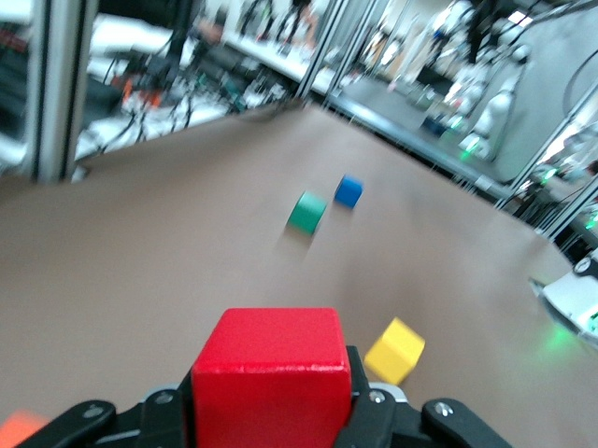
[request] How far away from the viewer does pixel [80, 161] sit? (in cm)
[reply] 54.7 centimeters
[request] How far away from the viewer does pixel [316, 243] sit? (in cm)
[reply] 64.9 centimeters
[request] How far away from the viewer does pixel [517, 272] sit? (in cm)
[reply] 98.4 centimeters
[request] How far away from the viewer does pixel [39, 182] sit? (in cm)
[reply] 47.2 centimeters
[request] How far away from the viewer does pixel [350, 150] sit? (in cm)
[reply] 126.2 centimeters
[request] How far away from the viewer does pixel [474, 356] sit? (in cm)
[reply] 57.0 centimeters
